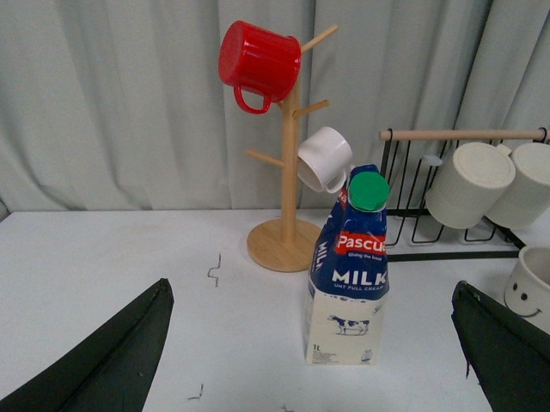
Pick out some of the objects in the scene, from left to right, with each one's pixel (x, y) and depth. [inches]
1. red mug: [259, 60]; 13.9 in
2. wooden mug rack: [286, 243]; 20.7 in
3. white mug: [325, 158]; 18.3 in
4. milk carton: [348, 287]; 11.4 in
5. black dish rack: [397, 159]; 21.4 in
6. white mug: [476, 175]; 16.3 in
7. white mug: [527, 292]; 14.2 in
8. white mug: [528, 196]; 17.1 in

